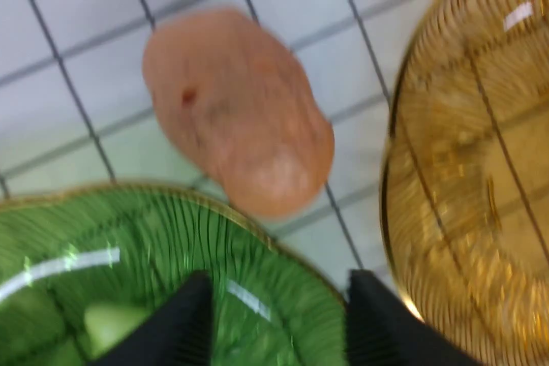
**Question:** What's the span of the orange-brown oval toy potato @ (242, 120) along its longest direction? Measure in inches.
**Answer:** About 3.4 inches.

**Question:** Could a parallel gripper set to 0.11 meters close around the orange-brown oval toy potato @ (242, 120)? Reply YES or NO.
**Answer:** YES.

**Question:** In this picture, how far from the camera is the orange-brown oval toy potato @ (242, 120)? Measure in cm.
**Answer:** About 16.7 centimeters.

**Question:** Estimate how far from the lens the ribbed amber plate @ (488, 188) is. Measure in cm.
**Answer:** About 24.2 centimeters.

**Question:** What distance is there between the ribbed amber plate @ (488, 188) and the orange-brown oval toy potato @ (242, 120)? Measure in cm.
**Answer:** About 14.7 centimeters.

